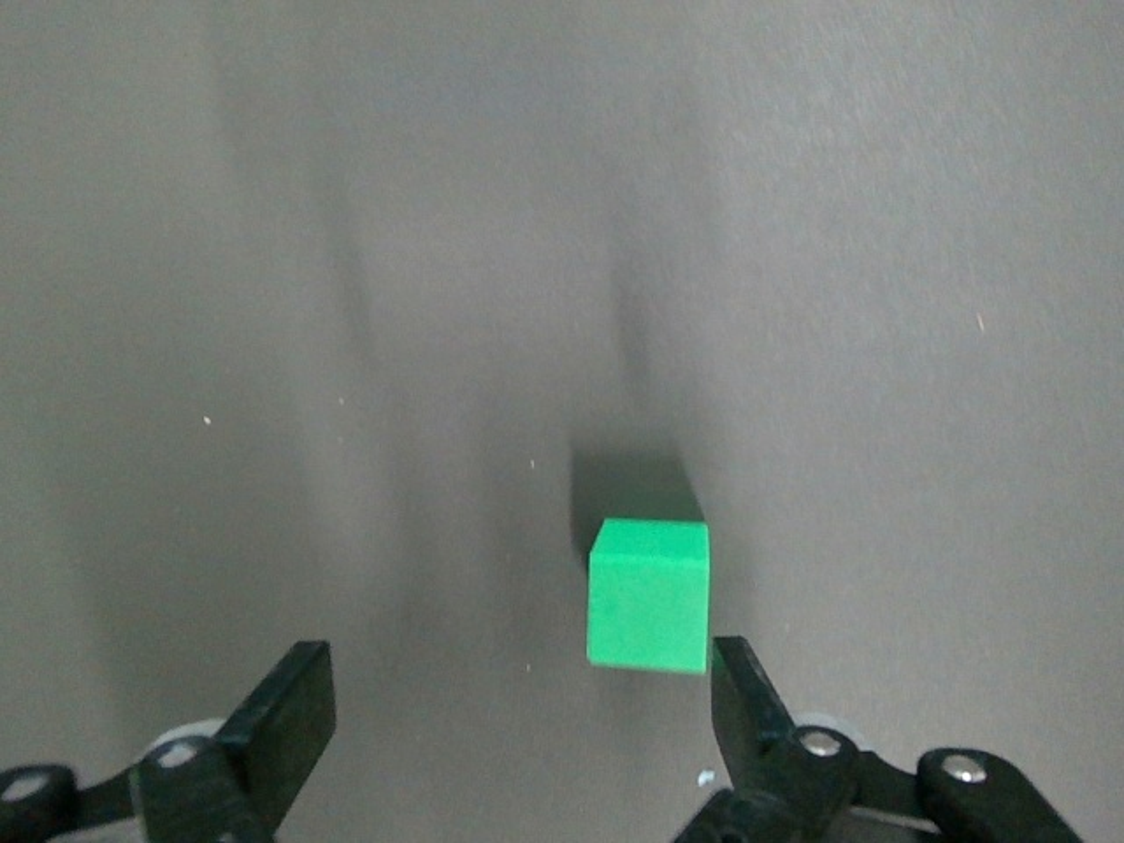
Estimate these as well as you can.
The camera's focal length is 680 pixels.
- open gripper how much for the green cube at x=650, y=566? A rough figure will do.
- 35 mm.
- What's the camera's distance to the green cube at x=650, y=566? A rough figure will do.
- 199 mm.
